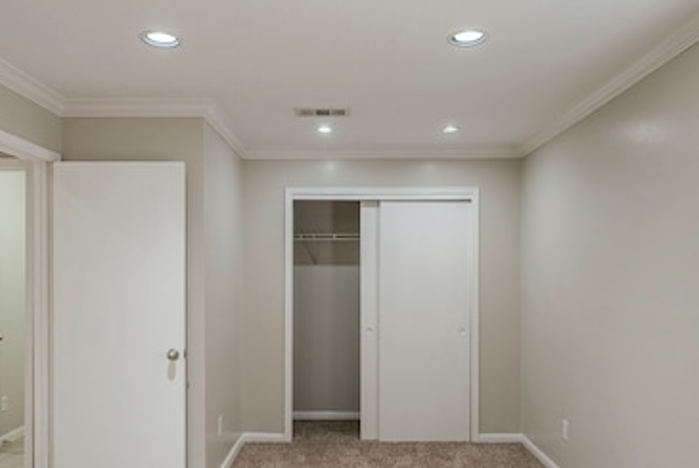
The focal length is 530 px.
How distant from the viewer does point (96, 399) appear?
10.2ft

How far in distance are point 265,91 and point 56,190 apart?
138 centimetres

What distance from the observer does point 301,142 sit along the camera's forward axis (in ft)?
14.4

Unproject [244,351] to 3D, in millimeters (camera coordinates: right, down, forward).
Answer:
(-912, 1018, 4492)

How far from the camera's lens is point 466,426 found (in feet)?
14.9

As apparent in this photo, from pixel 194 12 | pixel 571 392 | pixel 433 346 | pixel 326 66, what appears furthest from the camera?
pixel 433 346

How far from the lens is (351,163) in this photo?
4.65 meters

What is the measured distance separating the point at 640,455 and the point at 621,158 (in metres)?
1.54

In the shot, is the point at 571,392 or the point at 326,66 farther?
the point at 571,392

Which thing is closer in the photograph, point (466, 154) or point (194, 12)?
point (194, 12)

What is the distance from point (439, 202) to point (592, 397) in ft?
6.77

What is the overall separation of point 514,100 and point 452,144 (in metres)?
1.18

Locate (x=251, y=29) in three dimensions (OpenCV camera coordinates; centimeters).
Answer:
(-42, -87, 233)

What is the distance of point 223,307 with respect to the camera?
3.79 metres

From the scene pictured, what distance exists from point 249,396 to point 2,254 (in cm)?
256

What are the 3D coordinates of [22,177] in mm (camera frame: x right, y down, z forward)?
(-2965, -501, 4771)

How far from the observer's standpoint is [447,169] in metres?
4.66

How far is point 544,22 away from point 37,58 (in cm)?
237

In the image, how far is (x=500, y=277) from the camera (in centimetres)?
461

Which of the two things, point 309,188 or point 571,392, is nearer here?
point 571,392

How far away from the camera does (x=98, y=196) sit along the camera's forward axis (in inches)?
125

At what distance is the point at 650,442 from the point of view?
8.32 ft

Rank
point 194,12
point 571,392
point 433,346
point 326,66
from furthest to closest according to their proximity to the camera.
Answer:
point 433,346 → point 571,392 → point 326,66 → point 194,12
